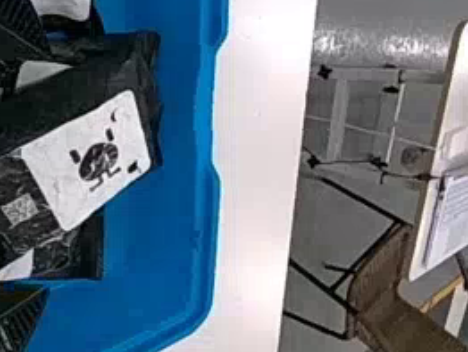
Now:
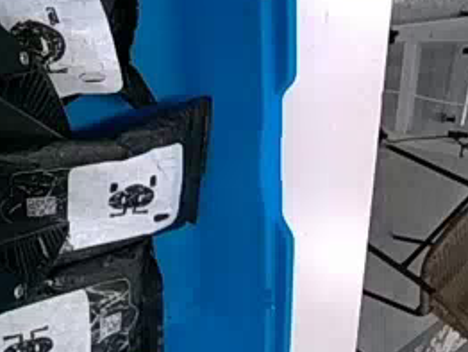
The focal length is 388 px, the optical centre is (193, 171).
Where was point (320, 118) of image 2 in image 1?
[252, 103]
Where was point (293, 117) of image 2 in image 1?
[229, 96]
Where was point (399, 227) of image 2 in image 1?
[329, 257]
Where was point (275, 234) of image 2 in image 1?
[205, 177]
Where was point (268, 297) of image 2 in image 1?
[196, 238]
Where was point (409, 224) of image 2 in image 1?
[338, 254]
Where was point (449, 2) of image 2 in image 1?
[377, 56]
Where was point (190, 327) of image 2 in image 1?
[122, 279]
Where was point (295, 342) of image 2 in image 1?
[222, 319]
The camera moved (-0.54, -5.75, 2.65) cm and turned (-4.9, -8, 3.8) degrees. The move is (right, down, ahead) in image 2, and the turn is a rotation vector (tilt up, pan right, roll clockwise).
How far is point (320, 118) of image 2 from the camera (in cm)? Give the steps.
Match in image 1: (252, 103)
Lens distortion: small
Corrected for the turn = (252, 103) rotated by (4.9, 8, -3.8) degrees = (305, 60)
Parallax in y = 60 − 118 = -58 px
Pixels from centre = 60 − 171 = -111 px
Depth = (focal length × move down − pixels from centre × move ahead) ÷ parallax = (388 × (-5.75) − (-111) × 2.65) ÷ (-58) = (-2231 − (-294.15)) ÷ (-58) = -1936.85 ÷ (-58) = 33.4 cm
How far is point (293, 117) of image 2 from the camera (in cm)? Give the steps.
Match in image 1: (229, 96)
Lens distortion: small
Corrected for the turn = (229, 96) rotated by (4.9, 8, -3.8) degrees = (280, 55)
Parallax in y = 55 − 117 = -62 px
Pixels from centre = 55 − 171 = -116 px
Depth = (focal length × move down − pixels from centre × move ahead) ÷ parallax = (388 × (-5.75) − (-116) × 2.65) ÷ (-62) = (-2231 − (-307.4)) ÷ (-62) = -1923.6 ÷ (-62) = 31.0 cm
